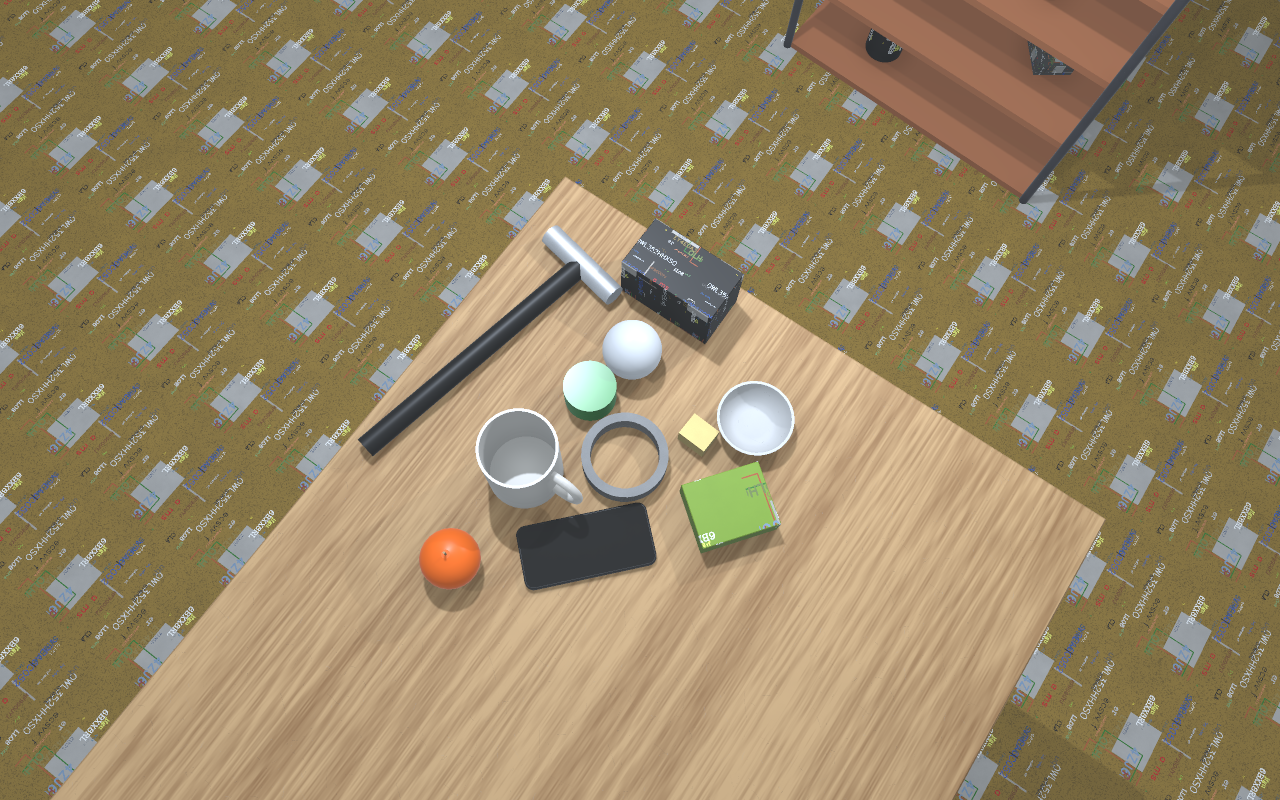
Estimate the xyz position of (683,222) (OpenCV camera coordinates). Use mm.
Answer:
(89, -361, 1970)

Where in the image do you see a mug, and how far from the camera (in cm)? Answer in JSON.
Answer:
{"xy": [523, 459], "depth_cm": 107.0}

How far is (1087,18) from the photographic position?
1.683m

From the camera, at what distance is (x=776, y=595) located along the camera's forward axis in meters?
1.036

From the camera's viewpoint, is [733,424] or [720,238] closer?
[733,424]

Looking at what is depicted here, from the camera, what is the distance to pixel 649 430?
3.490 ft

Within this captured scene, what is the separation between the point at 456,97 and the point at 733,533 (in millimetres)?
1377

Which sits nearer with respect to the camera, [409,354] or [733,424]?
[733,424]

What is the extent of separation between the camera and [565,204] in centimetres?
117.4

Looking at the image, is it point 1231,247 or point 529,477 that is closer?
point 529,477

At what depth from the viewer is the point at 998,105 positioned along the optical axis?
6.057 feet

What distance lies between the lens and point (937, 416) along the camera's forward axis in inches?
43.41

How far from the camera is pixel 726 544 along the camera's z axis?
3.420 feet

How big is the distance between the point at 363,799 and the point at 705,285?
636mm

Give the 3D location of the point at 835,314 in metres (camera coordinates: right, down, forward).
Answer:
(0.387, -0.169, 1.915)

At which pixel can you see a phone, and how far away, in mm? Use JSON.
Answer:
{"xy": [585, 546], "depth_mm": 1038}

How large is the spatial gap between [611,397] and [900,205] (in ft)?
3.814

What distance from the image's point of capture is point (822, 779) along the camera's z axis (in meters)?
0.980

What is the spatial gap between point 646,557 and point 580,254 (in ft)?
1.173
